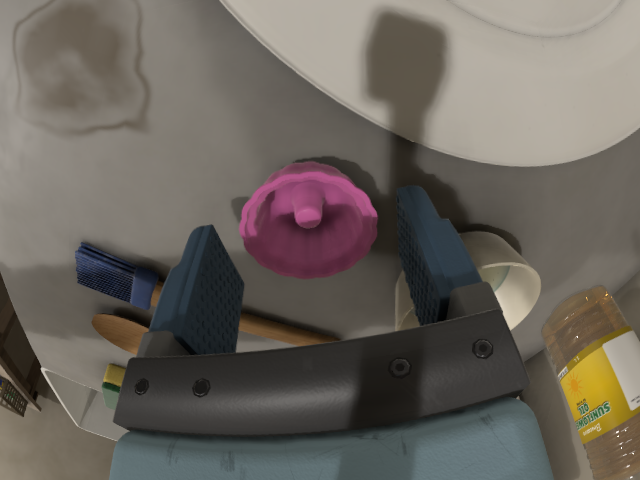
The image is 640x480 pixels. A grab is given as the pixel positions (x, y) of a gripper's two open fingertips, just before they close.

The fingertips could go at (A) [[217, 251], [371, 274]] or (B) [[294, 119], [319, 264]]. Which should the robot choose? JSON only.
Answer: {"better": "B", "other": "slips"}

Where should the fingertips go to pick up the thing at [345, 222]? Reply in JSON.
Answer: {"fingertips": [[225, 207], [390, 202]]}

